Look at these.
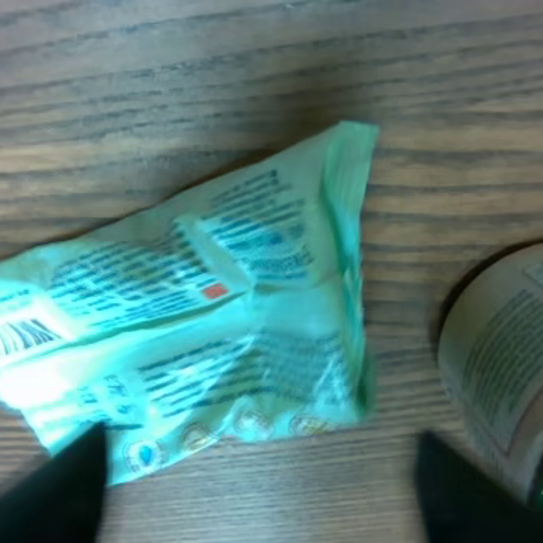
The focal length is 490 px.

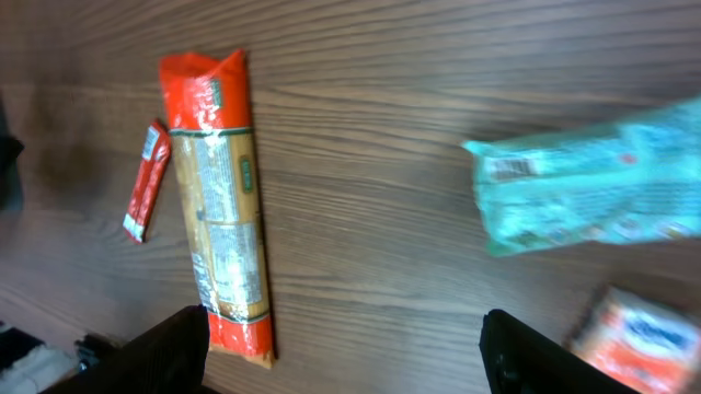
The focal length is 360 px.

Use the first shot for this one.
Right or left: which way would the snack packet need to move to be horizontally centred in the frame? right
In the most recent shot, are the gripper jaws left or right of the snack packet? left
